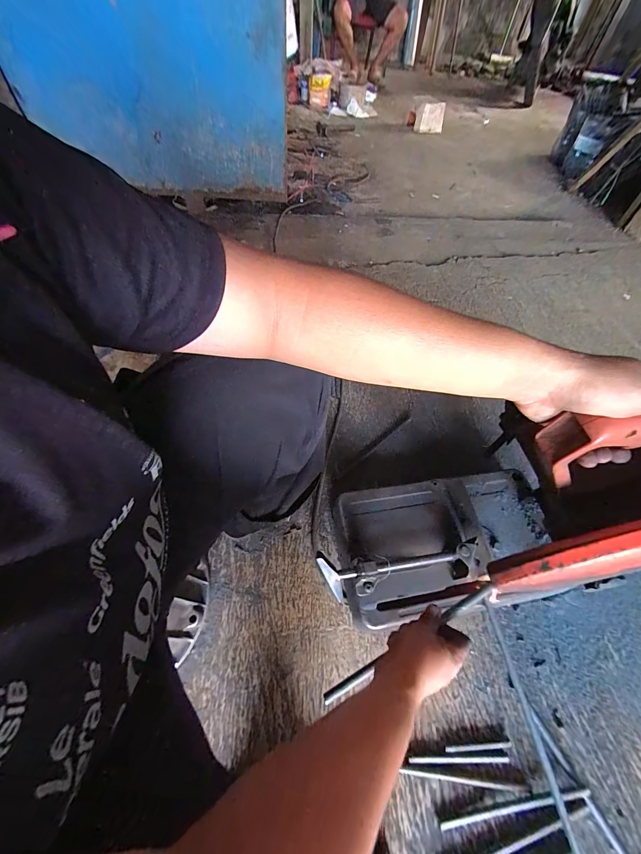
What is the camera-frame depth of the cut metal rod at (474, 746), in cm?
53.4
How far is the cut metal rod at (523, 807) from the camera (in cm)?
49.5
